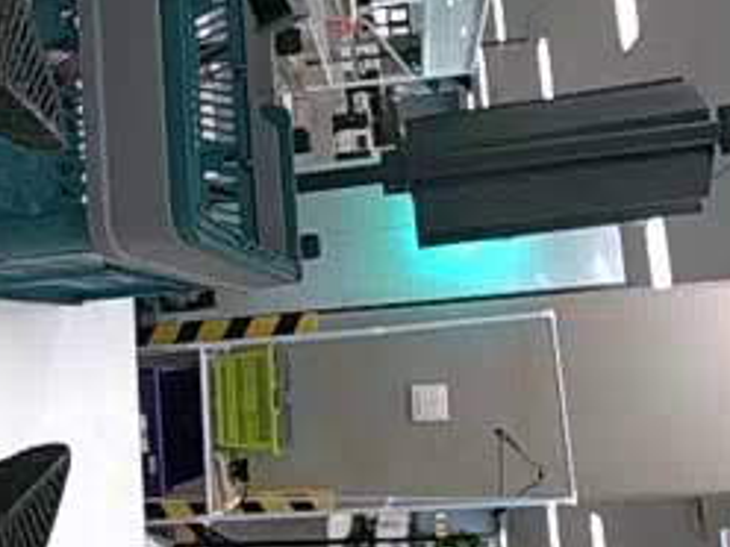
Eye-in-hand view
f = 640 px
(1) Which of the surface at (x=1, y=307) and the surface at (x=604, y=292) is at the front, depth-wise?
Solution: the surface at (x=1, y=307)
(2) From where the camera stands, is the surface at (x=504, y=266) or the surface at (x=654, y=533) closer?
Solution: the surface at (x=504, y=266)
(3) Please determine how far apart the surface at (x=504, y=266) and the surface at (x=654, y=533) are. No need to be exact.
Solution: 7 ft
(4) how far between the surface at (x=1, y=307) and the surface at (x=604, y=292)
No need to be exact.
Solution: 7 ft
(5) how much farther is the surface at (x=416, y=383) compared to the surface at (x=39, y=301)
No need to be exact.
Solution: 6 ft
(6) Check whether the distance from the camera to the surface at (x=116, y=10) exceeds 0.6 ft.
Solution: yes
